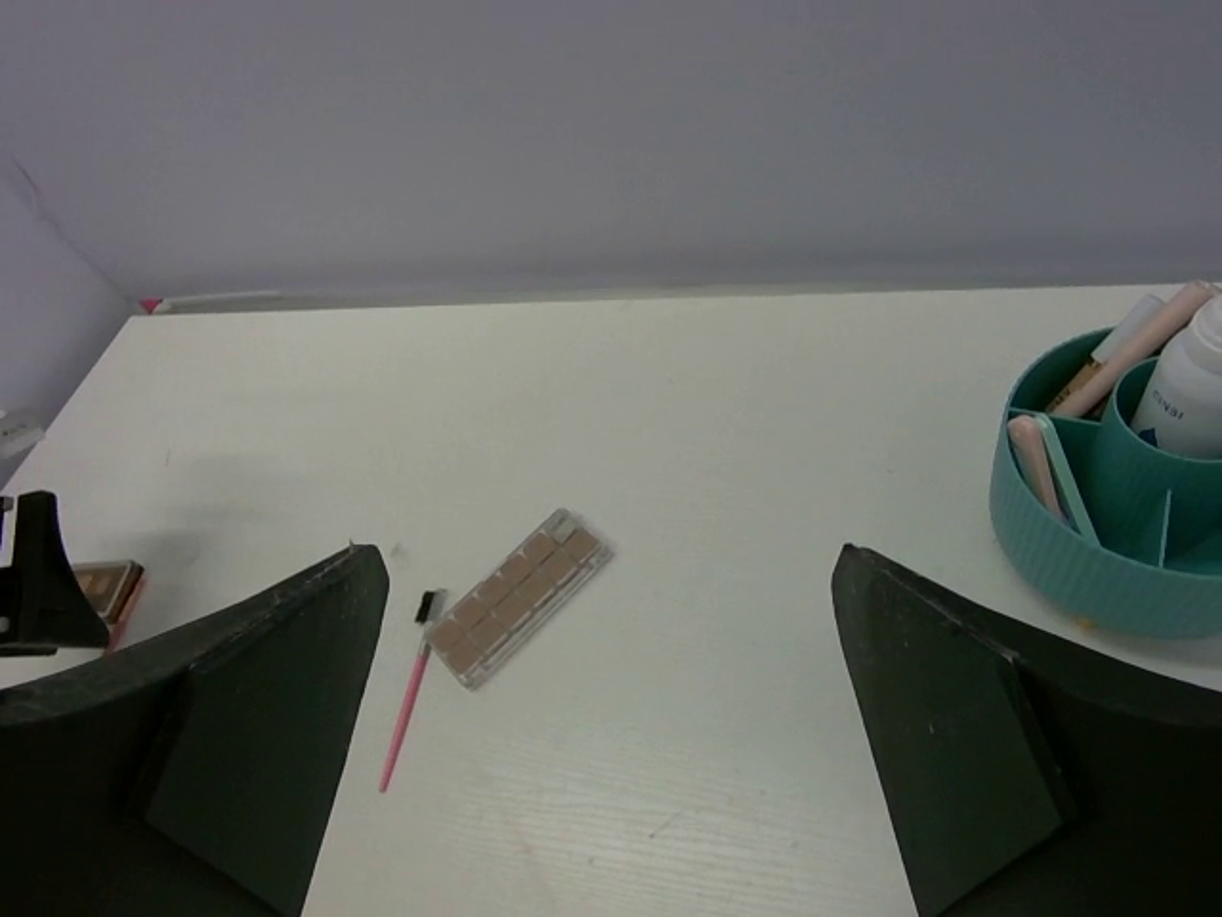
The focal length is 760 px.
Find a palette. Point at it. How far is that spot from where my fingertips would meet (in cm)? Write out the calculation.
Where the fingertips would meet: pixel (604, 561), depth ≈ 14.9 cm
Palette: pixel (510, 602), depth ≈ 49.4 cm
Forward = object depth − fingertip depth = 49.4 − 14.9 = 34.5 cm
Right of the fingertips ≈ -6.2 cm
Down from the fingertips ≈ 7.6 cm
Total distance = √(forward² + right² + down²) = √(34.5² + (-6.2)² + 7.6²) = 35.9 cm
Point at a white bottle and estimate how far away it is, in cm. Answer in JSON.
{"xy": [1177, 419], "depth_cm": 32.0}
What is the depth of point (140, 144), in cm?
68.5
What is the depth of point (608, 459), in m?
0.55
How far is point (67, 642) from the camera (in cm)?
51.6
